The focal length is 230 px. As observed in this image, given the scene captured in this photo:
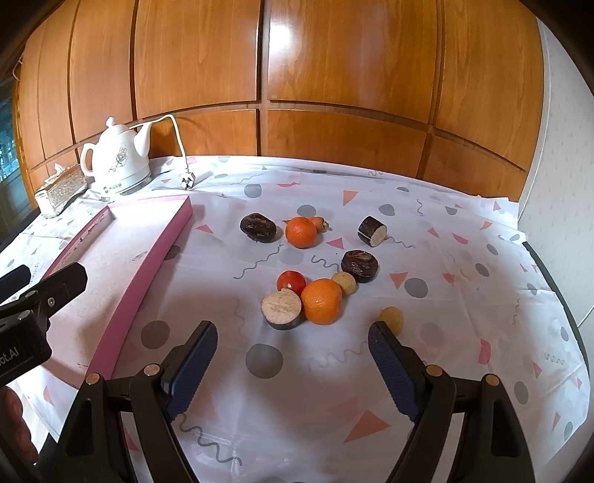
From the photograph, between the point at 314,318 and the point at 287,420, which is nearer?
the point at 287,420

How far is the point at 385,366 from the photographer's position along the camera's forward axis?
3.41 inches

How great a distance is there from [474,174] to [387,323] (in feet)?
1.724

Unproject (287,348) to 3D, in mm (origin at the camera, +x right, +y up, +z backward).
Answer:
(-4, -74, -181)

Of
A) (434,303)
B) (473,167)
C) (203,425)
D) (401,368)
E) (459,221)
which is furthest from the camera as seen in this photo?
(473,167)

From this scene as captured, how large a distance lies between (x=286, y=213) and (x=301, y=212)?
2.5 centimetres

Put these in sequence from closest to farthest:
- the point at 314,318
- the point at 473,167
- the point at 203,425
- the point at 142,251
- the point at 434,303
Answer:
the point at 203,425, the point at 314,318, the point at 434,303, the point at 142,251, the point at 473,167

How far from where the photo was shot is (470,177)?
42.5 cm

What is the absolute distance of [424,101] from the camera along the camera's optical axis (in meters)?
0.344

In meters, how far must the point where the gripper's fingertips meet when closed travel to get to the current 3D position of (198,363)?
0.061

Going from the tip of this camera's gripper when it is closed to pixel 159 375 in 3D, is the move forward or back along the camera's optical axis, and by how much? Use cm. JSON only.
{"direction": "back", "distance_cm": 6.3}

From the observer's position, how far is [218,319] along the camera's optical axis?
0.643ft

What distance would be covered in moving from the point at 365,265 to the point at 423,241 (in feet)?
0.494

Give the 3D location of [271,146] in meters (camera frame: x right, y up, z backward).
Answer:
(-0.047, 0.261, -0.482)

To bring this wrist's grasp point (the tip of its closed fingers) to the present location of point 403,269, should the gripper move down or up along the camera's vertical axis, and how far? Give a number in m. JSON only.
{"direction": "up", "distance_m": 0.024}

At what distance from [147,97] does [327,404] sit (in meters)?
0.723

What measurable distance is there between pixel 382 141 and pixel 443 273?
0.329 metres

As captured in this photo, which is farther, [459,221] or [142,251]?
[459,221]

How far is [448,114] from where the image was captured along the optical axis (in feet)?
1.136

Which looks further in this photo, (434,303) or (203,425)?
(434,303)

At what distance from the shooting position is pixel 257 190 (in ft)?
1.227

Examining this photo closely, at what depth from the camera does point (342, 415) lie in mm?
136

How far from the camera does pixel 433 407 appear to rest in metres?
0.050

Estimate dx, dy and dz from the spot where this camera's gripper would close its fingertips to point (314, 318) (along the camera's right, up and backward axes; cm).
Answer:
(1.8, -1.4, -5.9)

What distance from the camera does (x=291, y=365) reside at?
168 millimetres

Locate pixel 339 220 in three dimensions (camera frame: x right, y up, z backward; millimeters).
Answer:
(73, 59, -344)

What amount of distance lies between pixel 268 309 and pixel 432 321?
0.563 ft
